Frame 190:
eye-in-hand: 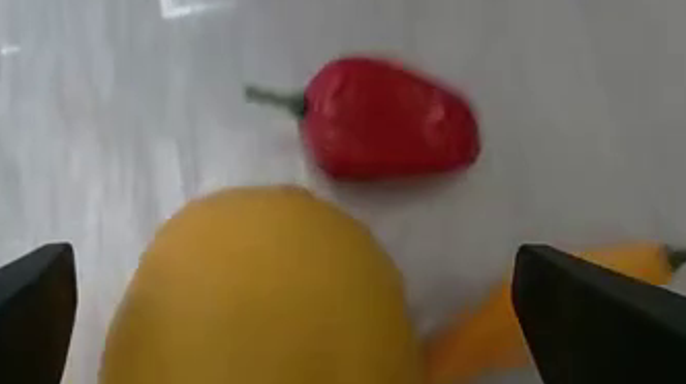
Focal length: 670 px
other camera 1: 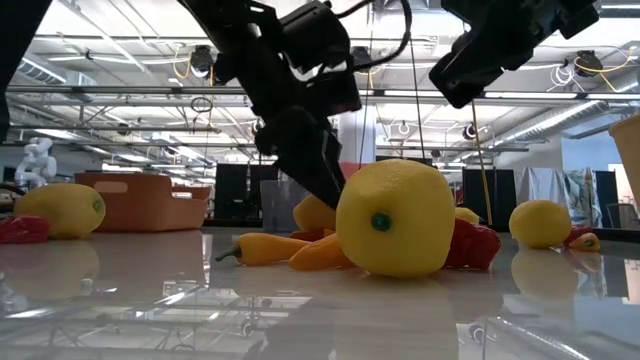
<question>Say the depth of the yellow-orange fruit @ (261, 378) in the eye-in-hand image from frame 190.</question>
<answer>0.095 m</answer>
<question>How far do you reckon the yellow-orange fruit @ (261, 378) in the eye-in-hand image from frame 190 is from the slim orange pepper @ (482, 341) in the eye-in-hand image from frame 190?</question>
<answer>0.058 m</answer>
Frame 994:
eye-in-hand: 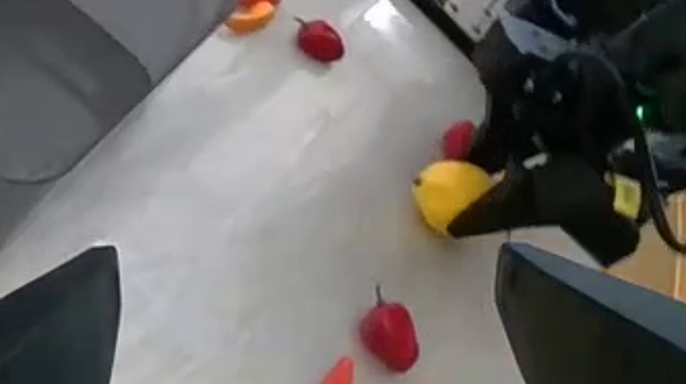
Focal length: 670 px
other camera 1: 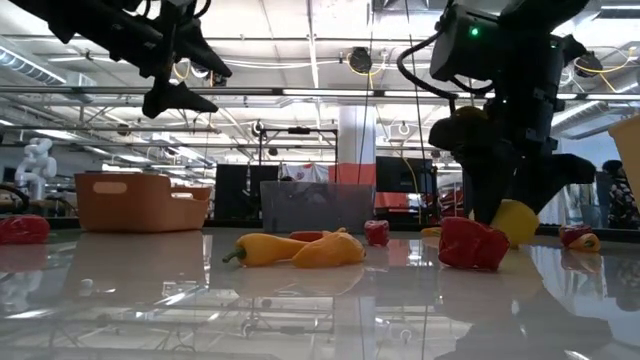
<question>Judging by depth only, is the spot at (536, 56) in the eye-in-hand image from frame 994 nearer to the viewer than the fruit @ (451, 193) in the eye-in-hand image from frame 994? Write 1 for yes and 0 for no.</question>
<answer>1</answer>
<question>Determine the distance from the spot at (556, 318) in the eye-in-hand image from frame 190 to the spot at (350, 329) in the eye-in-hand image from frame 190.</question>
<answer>0.031 m</answer>
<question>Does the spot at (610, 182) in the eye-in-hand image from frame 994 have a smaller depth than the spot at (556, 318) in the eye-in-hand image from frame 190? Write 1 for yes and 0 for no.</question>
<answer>0</answer>
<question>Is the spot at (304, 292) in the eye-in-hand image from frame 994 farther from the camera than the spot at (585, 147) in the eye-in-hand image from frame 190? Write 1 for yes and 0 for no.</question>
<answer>1</answer>
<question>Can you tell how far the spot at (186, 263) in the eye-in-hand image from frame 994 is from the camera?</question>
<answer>0.340 m</answer>
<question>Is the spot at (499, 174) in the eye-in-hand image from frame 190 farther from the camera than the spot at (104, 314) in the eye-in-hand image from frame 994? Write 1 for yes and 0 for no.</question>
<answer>1</answer>
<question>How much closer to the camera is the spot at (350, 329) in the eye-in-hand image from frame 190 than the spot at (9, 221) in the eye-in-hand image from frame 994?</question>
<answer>0.143 m</answer>
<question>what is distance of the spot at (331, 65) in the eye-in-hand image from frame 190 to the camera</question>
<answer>0.137 m</answer>
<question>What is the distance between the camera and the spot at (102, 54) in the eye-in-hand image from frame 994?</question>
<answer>0.375 m</answer>
